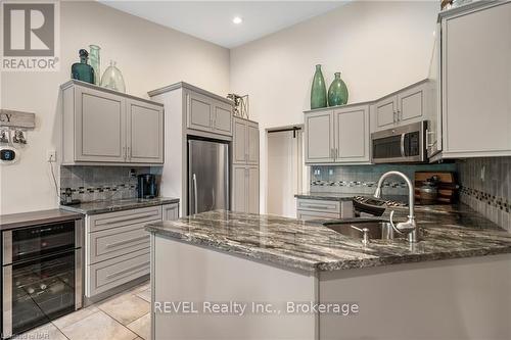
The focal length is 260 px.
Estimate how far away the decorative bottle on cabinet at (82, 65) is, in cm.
268.2
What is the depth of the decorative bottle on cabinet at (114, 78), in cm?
292.2
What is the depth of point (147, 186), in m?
3.191
